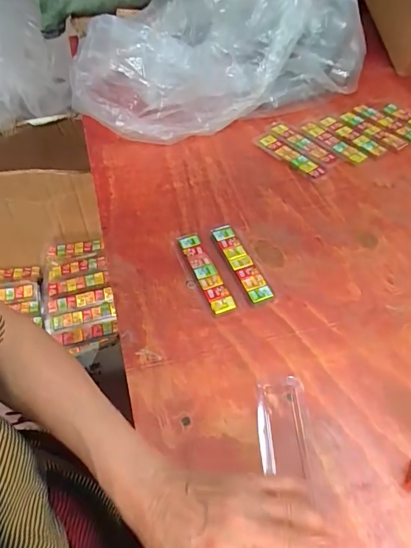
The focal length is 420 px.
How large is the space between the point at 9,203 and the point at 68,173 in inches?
5.16

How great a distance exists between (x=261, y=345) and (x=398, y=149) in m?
0.419

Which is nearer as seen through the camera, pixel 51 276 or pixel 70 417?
pixel 70 417

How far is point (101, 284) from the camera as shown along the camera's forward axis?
78.7 centimetres

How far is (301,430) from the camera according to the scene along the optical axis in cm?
38.6

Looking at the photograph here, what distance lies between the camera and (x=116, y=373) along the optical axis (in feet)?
1.709

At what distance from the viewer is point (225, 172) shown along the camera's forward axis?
619 millimetres

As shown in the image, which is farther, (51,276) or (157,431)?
(51,276)

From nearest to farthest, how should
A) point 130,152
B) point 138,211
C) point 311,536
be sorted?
point 311,536
point 138,211
point 130,152

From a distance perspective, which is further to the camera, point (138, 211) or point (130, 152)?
point (130, 152)

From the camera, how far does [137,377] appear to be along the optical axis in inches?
16.43

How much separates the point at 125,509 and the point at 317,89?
694 mm

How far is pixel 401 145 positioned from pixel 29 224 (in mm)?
668

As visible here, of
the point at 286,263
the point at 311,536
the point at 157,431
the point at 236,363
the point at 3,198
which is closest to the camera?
the point at 311,536

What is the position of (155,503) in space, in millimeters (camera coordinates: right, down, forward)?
(-34, 157, 288)

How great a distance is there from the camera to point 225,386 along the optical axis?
0.411 m

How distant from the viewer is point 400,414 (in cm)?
39.3

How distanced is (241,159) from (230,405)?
14.94 inches

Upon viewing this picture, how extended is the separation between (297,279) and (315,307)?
1.63 inches

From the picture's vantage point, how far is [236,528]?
0.269m

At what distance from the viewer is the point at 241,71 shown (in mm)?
672

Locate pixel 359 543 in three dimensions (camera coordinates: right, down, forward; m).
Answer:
(0.120, 0.210, 0.327)

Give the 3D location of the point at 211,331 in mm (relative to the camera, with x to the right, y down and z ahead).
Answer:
(7, 61, 451)
